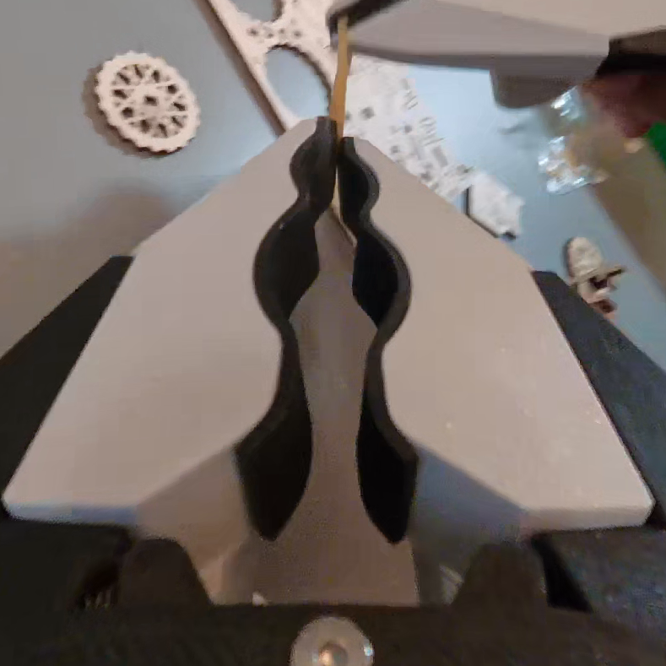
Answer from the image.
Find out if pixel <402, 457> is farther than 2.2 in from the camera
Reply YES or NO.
YES
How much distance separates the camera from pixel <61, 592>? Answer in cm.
6 cm
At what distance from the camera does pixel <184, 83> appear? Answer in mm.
200 mm
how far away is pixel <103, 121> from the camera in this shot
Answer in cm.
18 cm
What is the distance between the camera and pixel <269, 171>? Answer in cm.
11 cm
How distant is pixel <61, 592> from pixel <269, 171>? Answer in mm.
70 mm
